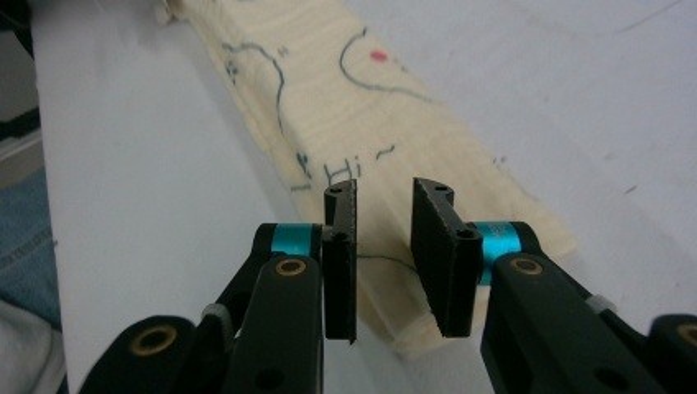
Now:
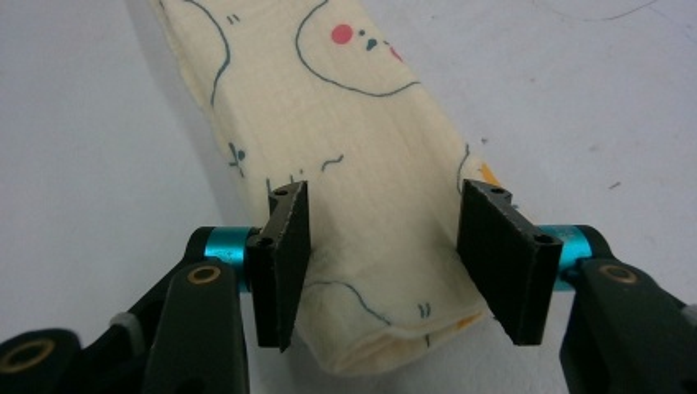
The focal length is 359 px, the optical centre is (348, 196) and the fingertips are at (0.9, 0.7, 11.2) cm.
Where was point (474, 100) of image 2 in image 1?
[493, 123]
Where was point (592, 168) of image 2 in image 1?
[608, 175]
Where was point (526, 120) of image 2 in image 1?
[542, 136]
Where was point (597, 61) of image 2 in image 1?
[609, 74]
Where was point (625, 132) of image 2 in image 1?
[640, 138]
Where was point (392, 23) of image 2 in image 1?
[415, 61]
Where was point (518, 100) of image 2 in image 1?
[534, 119]
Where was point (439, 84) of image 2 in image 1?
[460, 112]
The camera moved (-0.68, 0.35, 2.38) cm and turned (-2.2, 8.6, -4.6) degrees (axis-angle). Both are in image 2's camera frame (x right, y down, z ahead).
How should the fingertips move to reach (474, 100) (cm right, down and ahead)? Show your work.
Match in image 1: (493, 123)
Lens distortion: small
Corrected for the turn = (493, 123) rotated by (2.2, -8.6, 4.6) degrees = (440, 122)
Disparity in x = 440 - 474 = -34 px
Pixels from centre = 440 - 348 = 92 px
Depth = (focal length · move right - pixels from centre · move ahead) / disparity = (359 · (-0.68) - 92 · 2.38) / (-34) = (-244.12 - 218.96) / (-34) = -463.08 / (-34) = 13.6 cm
Right of the camera = (x - centre x) · depth / focal length = (474 - 348) · 13.6 / 359 = 4.8 cm
Down from the camera = (y - centre y) · depth / focal length = (100 - 196) · 13.6 / 359 = -3.6 cm
From the fingertips = (right, down, depth) - fingertips = (4.8, -3.6, 13.6) - (0.9, 0.7, 11.2) = (3.9, -4.3, 2.4) cm
Would closing now pinch that exact spot? no
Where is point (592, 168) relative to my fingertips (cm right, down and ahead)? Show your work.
Match in image 1: (608, 175)
Lens distortion: small
Corrected for the turn = (608, 175) rotated by (2.2, -8.6, 4.6) degrees = (535, 181)
Disparity in x = 535 - 592 = -57 px
Pixels from centre = 535 - 348 = 187 px
Depth = (focal length · move right - pixels from centre · move ahead) / disparity = (359 · (-0.68) - 187 · 2.38) / (-57) = (-244.12 - 445.06) / (-57) = -689.18 / (-57) = 12.1 cm
Right of the camera = (x - centre x) · depth / focal length = (592 - 348) · 12.1 / 359 = 8.2 cm
Down from the camera = (y - centre y) · depth / focal length = (168 - 196) · 12.1 / 359 = -0.9 cm
From the fingertips = (right, down, depth) - fingertips = (8.2, -0.9, 12.1) - (0.9, 0.7, 11.2) = (7.3, -1.6, 0.9) cm
Would closing now pinch that exact spot? no
